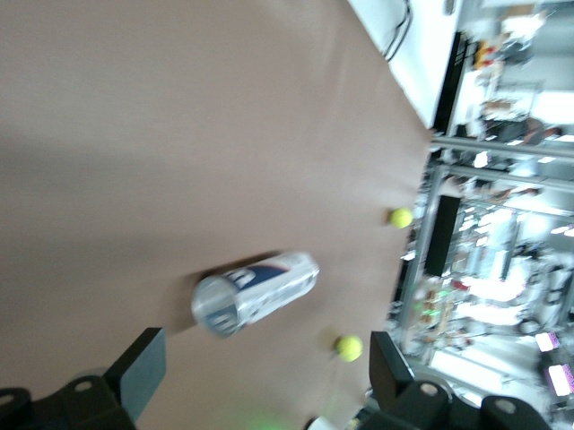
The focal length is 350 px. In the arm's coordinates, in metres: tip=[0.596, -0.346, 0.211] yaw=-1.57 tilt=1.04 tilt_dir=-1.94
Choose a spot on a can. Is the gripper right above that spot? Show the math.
Can: pixel (230, 300)
Where the gripper would land: (42, 242)
Offset right in the picture ≈ 0.152 m
Offset up in the picture ≈ -0.133 m
Picture right, in the arm's axes = (cos(yaw), sin(yaw)) = (cos(-1.57), sin(-1.57)) = (0.001, -1.000)
Picture up, in the arm's axes = (-sin(yaw), cos(yaw)) = (1.000, 0.001)
Move = offset right * picture right + offset up * picture up = 0.152 * (0.001, -1.000) + (-0.133) * (1.000, 0.001) = (-0.133, -0.152) m
Goal = tip + move = (0.596, -0.346) + (-0.133, -0.152) = (0.463, -0.498) m
Distance to move = sqrt((-0.133)^2 + (-0.152)^2) = 0.202 m
Lined up (within 0.02 m)? 0.202 >= 0.02, so no
